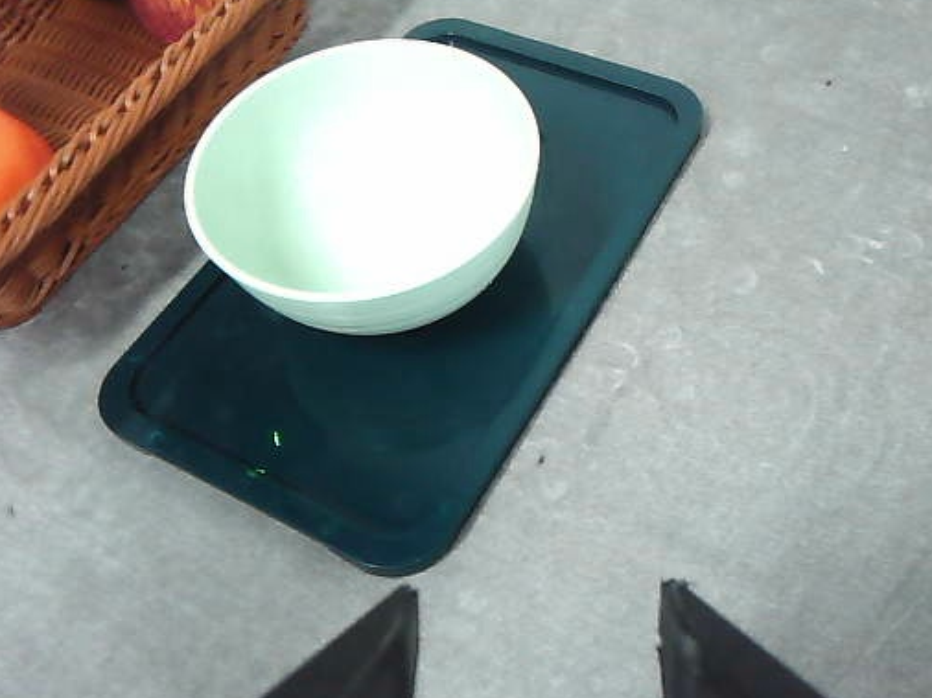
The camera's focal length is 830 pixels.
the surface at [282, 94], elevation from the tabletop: 57 millimeters
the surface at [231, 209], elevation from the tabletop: 49 millimeters
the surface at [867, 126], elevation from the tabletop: 0 millimeters
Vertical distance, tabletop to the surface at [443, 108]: 43 millimeters
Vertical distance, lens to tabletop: 286 millimeters
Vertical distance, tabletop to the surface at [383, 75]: 52 millimeters
